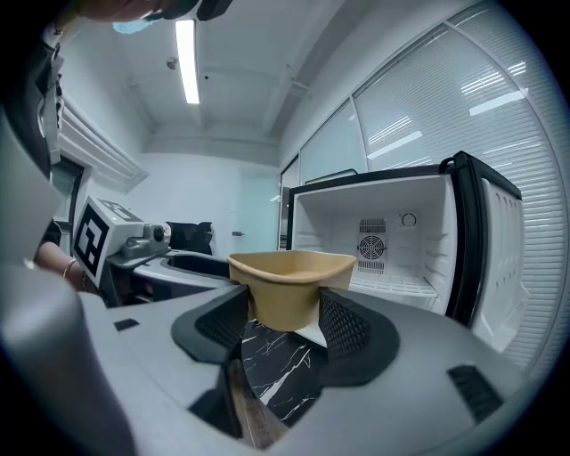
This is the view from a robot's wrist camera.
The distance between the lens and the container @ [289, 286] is 8.7 centimetres.
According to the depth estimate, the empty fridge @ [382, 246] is 38.7 centimetres from the camera.
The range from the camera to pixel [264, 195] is 264.9 centimetres.
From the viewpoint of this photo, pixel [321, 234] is 49.7 centimetres away.
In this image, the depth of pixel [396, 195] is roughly 27.2 centimetres.
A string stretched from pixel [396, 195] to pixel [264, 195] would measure 253.2 centimetres.
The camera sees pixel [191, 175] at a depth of 214.8 centimetres.
